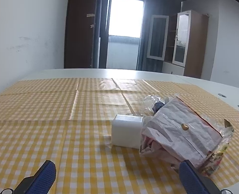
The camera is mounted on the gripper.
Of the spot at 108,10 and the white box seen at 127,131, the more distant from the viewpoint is the spot at 108,10.
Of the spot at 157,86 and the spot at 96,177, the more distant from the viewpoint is the spot at 157,86.
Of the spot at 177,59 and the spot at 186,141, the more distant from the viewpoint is the spot at 177,59.
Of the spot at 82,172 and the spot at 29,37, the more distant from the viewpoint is the spot at 29,37.
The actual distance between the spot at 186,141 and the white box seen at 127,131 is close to 0.107 m.
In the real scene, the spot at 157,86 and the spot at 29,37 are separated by 1.015 m, point to point.
